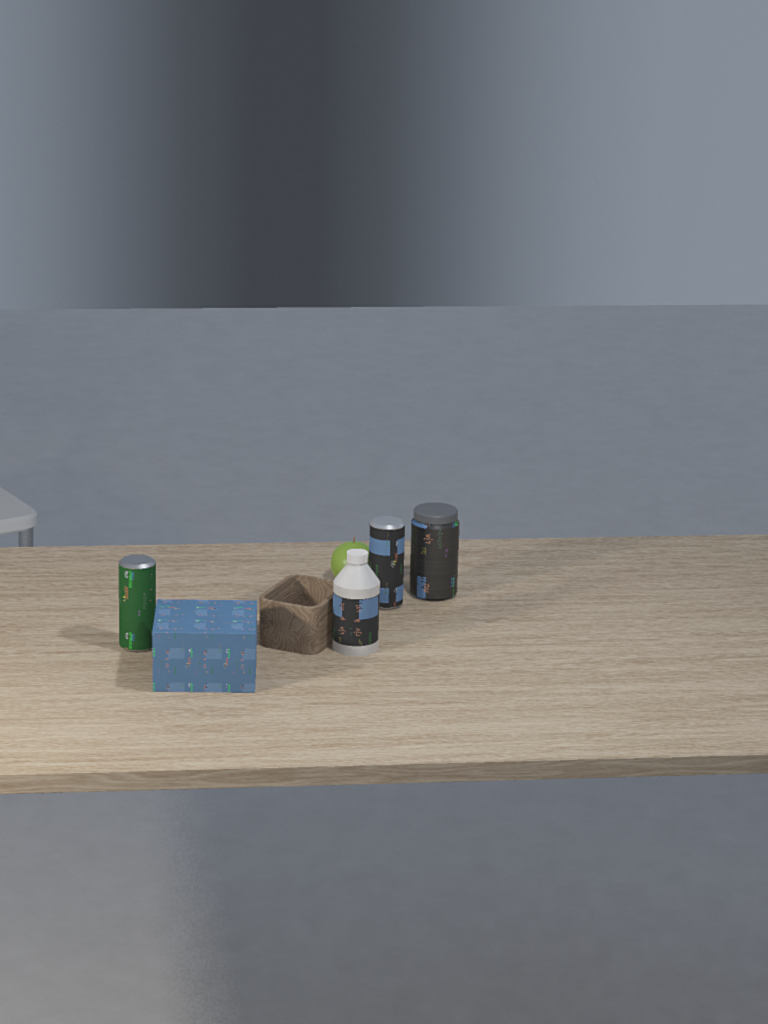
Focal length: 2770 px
**Question:** please estimate depth for the box seen at (204, 646)
**Answer:** roughly 3.82 m

**Question:** please estimate depth for the bin seen at (297, 615)
**Answer:** roughly 3.97 m

**Question:** please estimate depth for pixel (620, 675)
**Answer:** roughly 3.94 m

**Question:** please estimate depth for the can seen at (388, 559)
**Answer:** roughly 4.13 m

**Question:** please estimate depth for the bottle seen at (356, 607)
**Answer:** roughly 3.96 m

**Question:** please estimate depth for pixel (420, 570)
**Answer:** roughly 4.19 m

**Question:** depth from camera for pixel (332, 470)
**Answer:** roughly 7.02 m

**Question:** Say whether pixel (729, 509) is located less than 16 m from the camera that shot this. True or false?
**Answer:** true

